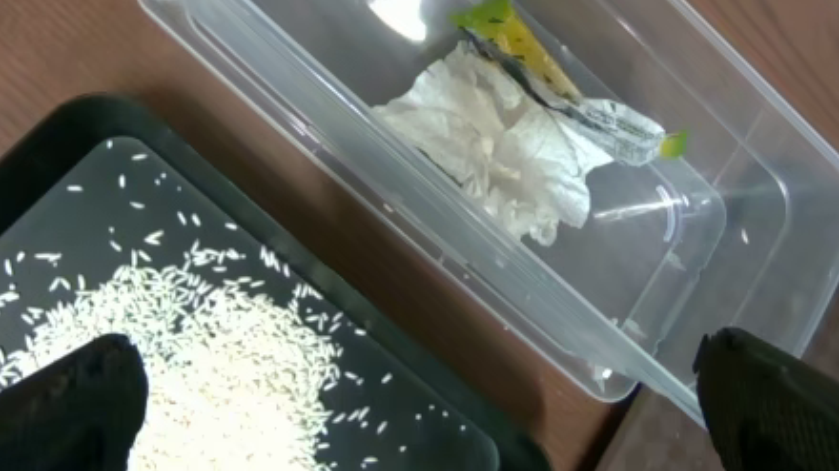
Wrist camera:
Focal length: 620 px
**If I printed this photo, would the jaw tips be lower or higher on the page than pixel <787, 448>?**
The jaw tips are higher in the photo.

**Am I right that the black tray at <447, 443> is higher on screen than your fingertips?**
No.

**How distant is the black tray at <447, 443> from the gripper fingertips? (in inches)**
The fingertips are 9.2 inches from the black tray at <447, 443>.

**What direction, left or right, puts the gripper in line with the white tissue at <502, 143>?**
Right for the white tissue at <502, 143>.

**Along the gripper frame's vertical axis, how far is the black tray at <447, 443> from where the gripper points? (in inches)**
In the end effector's frame, the vertical correction needed to align with the black tray at <447, 443> is 7.5 inches down.

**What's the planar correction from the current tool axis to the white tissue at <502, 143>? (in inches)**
In the end effector's frame, pointing the fingers straight at the white tissue at <502, 143> calls for a shift of 1.6 inches right and 2.3 inches down.

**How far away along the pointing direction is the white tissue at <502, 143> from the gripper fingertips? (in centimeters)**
Estimated 19.6 centimeters.

